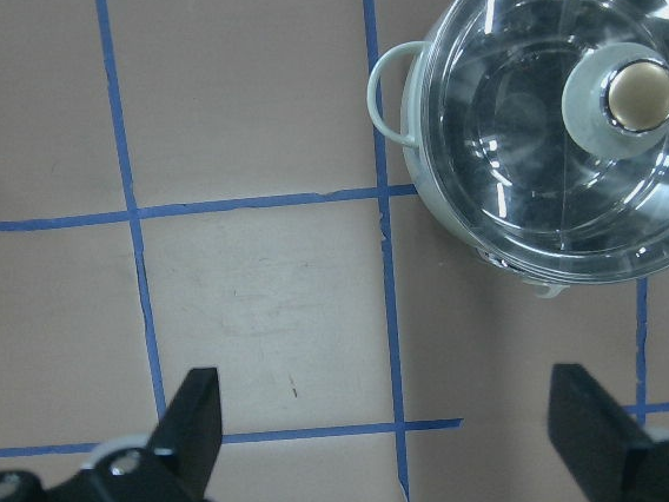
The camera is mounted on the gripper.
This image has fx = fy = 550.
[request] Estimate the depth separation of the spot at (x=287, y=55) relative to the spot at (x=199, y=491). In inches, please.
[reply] 14.6 inches.
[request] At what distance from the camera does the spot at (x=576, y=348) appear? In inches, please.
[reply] 20.9 inches.
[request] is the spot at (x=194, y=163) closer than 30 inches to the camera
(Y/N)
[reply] Y.
